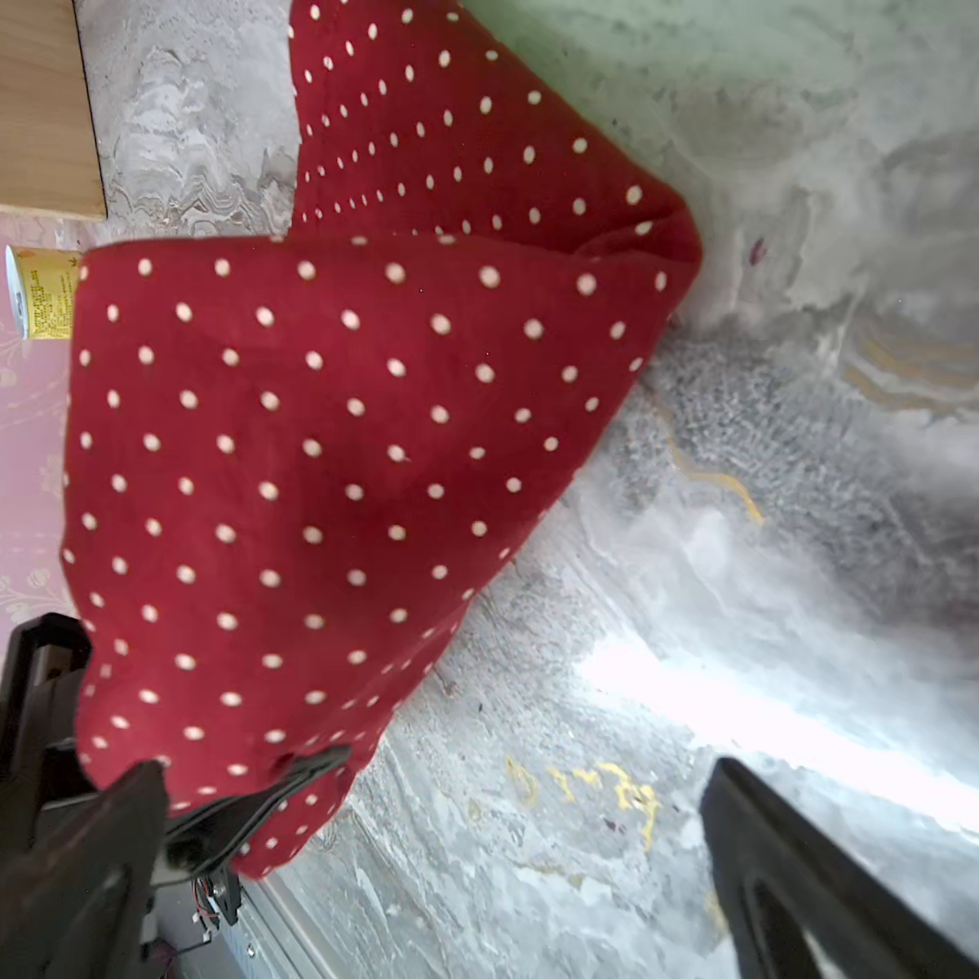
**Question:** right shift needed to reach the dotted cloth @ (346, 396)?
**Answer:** Nope

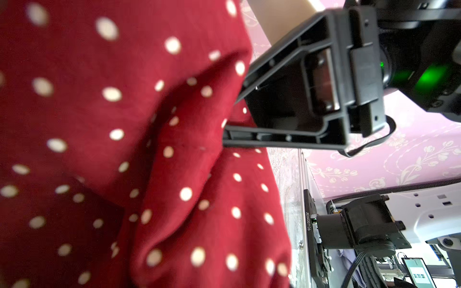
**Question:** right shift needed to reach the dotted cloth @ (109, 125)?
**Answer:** Nope

